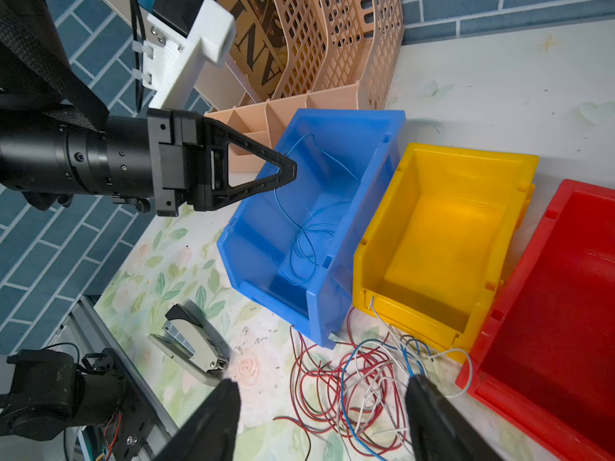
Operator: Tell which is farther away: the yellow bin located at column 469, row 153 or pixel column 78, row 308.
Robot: pixel column 78, row 308
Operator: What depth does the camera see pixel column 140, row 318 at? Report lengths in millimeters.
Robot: roughly 484 mm
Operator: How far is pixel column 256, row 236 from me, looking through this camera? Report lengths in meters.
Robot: roughly 0.344 m
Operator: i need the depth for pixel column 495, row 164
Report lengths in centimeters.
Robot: roughly 24.7 cm
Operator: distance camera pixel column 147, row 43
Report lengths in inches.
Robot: roughly 7.1 in
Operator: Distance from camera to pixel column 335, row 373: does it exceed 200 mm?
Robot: yes
